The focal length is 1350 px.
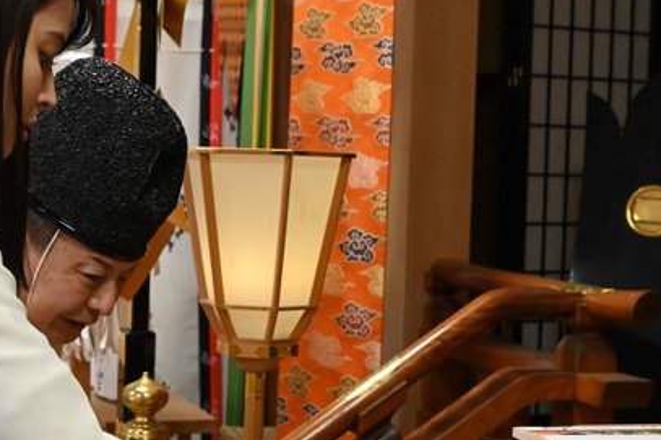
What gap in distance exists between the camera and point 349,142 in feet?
18.2

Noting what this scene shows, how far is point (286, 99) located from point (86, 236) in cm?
406

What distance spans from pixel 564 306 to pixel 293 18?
2032 millimetres

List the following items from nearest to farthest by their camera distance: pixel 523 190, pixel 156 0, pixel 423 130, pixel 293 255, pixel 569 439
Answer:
pixel 569 439, pixel 293 255, pixel 156 0, pixel 423 130, pixel 523 190

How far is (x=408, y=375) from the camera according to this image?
4.17 m

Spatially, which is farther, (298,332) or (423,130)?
(423,130)

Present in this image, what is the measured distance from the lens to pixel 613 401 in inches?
163

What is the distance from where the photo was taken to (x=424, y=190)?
5443 millimetres

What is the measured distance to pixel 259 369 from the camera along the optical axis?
9.94 feet

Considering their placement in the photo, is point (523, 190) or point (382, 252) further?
point (523, 190)

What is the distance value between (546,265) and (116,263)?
17.9 ft

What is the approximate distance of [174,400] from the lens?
5616mm

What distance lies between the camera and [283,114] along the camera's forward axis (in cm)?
606

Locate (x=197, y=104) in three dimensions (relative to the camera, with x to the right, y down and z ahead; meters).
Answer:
(-0.60, -0.52, 6.09)

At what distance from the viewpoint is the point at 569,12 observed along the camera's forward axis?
7322 mm

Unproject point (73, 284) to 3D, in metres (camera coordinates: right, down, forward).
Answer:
(-0.40, 0.10, 2.09)

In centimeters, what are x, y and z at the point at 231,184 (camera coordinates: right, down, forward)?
(-23, -8, 307)

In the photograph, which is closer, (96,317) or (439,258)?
(96,317)

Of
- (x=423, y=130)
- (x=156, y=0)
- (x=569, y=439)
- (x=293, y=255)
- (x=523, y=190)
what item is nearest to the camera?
(x=569, y=439)

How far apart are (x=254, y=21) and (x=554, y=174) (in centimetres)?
216

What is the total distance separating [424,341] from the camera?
4.26 meters

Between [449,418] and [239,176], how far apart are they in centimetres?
151

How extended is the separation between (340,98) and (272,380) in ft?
4.81
